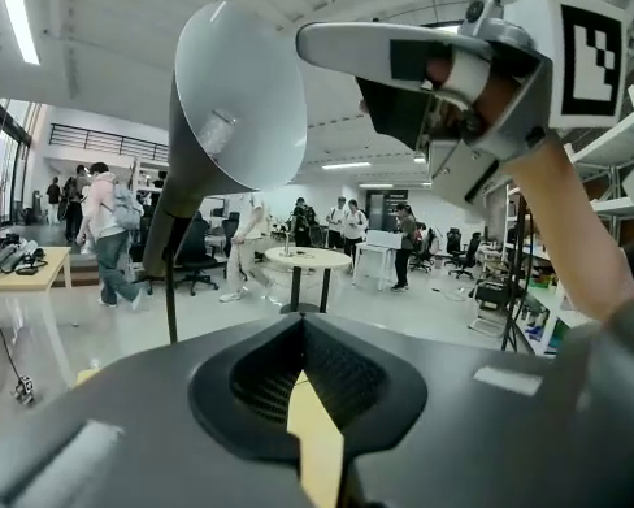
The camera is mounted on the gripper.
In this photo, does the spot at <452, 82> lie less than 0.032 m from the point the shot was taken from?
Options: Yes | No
No
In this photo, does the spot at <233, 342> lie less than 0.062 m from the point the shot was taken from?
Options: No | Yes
No
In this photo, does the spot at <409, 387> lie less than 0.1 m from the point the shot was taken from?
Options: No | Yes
Yes
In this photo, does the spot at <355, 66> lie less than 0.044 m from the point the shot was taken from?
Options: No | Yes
No
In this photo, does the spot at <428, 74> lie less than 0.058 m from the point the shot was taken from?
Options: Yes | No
No
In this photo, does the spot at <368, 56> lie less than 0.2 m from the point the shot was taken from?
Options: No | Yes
Yes
